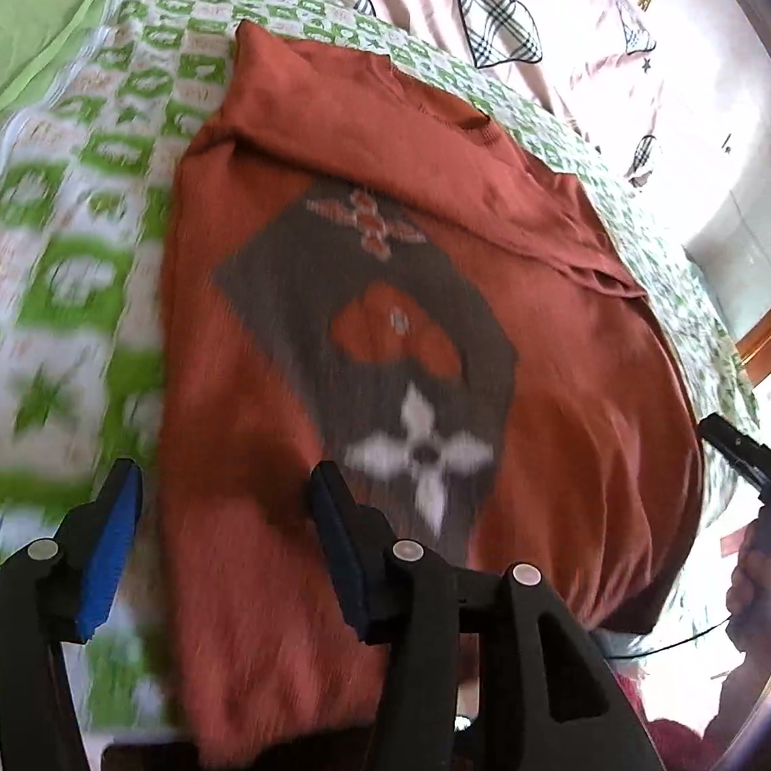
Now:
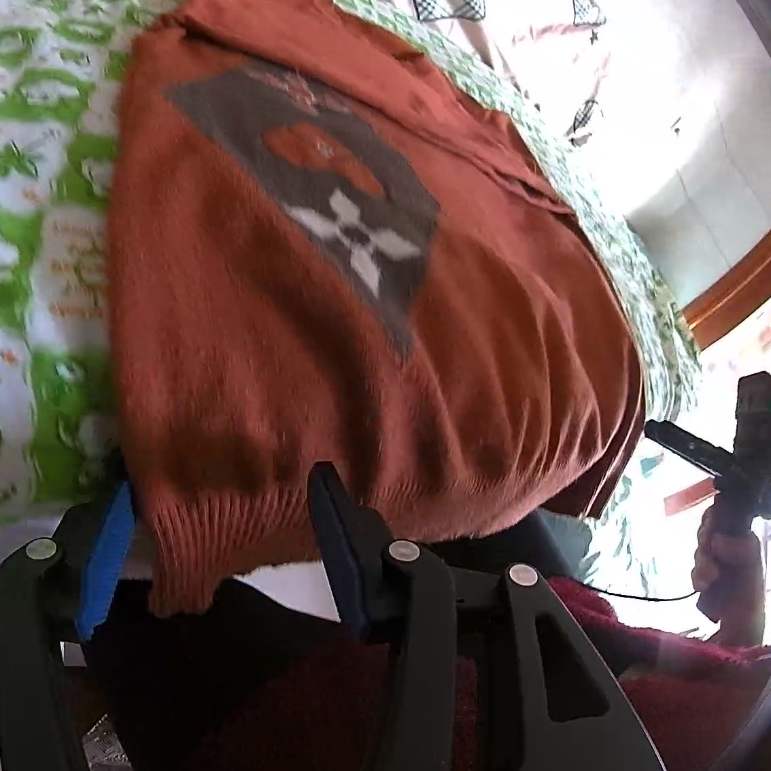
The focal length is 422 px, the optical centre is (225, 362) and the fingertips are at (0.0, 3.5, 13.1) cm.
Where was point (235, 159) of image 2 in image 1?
[297, 394]
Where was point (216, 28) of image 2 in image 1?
[269, 136]
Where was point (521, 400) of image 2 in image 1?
[571, 580]
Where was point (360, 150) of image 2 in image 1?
[436, 306]
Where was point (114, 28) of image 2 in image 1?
[153, 143]
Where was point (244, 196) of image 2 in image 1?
[306, 451]
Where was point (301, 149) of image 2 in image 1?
[373, 335]
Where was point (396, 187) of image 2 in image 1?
[473, 352]
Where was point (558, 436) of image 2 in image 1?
[605, 587]
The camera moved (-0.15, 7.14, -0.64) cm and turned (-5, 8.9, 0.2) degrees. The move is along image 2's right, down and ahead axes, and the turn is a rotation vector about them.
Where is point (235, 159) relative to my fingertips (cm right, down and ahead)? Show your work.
Match in image 1: (297, 394)
Lens distortion: too large to triangulate
Depth by eye ~ 14.7 cm
Right of the camera ~ 0.4 cm
Down from the camera ~ -7.7 cm
Offset = (right, down, depth) - fingertips = (0.4, -7.7, 14.7) - (0.0, 3.5, 13.1) = (0.4, -11.2, 1.6) cm
Would the fingertips close on that exact spot? no
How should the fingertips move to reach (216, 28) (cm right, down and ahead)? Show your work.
Match in image 1: (269, 136)
Lens distortion: too large to triangulate
Depth by eye ~ 21.2 cm
Right of the camera ~ -0.6 cm
Down from the camera ~ -22.0 cm
Offset = (right, down, depth) - fingertips = (-0.6, -22.0, 21.2) - (0.0, 3.5, 13.1) = (-0.6, -25.5, 8.1) cm
Would the fingertips close on that exact spot? no
